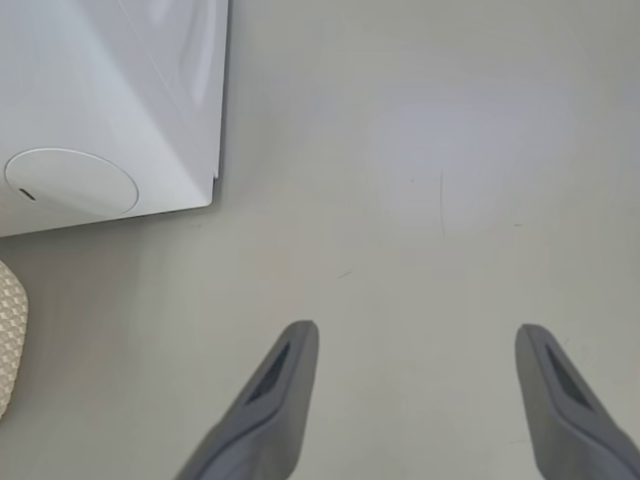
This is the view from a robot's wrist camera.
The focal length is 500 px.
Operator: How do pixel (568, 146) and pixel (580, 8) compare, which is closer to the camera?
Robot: Pixel (568, 146)
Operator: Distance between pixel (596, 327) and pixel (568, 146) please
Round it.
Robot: 20 cm
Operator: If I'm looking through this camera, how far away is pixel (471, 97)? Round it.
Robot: 54 cm
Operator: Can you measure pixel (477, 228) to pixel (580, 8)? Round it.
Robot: 35 cm
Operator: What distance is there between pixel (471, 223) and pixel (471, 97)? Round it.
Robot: 17 cm
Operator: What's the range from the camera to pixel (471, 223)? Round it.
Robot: 47 cm
